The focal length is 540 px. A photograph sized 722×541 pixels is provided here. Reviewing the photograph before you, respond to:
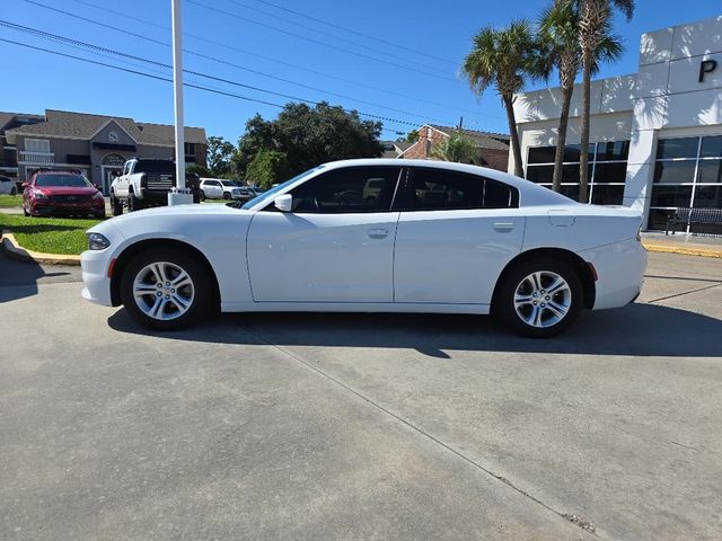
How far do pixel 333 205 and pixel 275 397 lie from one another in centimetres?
197

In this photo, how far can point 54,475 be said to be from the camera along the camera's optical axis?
2.56 m

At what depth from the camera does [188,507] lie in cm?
234

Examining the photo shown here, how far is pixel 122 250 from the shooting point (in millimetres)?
4746

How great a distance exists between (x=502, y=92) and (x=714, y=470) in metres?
18.8

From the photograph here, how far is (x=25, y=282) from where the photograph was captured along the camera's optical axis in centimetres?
691

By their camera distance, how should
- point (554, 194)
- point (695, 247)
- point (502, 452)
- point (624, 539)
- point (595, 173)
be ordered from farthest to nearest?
point (595, 173)
point (695, 247)
point (554, 194)
point (502, 452)
point (624, 539)

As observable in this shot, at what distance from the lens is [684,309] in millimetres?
6387

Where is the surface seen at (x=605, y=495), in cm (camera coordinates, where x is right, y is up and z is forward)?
(114, -105, 250)

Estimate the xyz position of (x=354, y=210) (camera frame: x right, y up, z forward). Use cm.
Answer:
(-6, 54, 483)

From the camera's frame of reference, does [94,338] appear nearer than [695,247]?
Yes

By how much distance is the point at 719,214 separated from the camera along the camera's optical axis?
15945mm

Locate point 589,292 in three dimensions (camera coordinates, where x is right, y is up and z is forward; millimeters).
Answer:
(2123, -204, 4984)

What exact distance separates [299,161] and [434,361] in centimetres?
4539

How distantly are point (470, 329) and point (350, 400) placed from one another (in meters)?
2.08

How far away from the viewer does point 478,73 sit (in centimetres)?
1945

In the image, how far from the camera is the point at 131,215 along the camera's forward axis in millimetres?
4844

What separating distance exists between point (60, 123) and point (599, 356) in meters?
64.3

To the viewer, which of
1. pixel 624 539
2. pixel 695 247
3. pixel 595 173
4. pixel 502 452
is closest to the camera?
pixel 624 539

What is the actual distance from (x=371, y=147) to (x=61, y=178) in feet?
119

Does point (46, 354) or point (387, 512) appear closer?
point (387, 512)

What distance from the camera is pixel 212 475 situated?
2.60 metres

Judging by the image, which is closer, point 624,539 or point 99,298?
point 624,539
